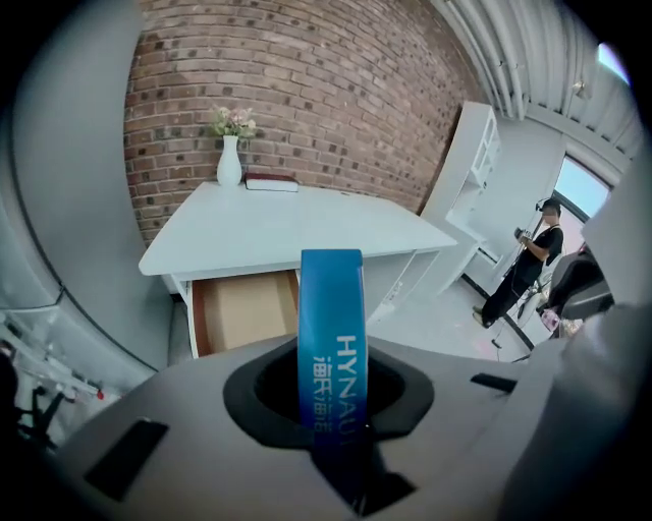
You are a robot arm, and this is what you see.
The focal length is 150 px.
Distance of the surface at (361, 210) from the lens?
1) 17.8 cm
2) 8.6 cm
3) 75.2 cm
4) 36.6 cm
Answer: 3) 75.2 cm
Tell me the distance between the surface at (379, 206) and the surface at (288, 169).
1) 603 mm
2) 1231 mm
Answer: 1) 603 mm
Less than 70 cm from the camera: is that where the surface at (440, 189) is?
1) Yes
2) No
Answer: 2) No
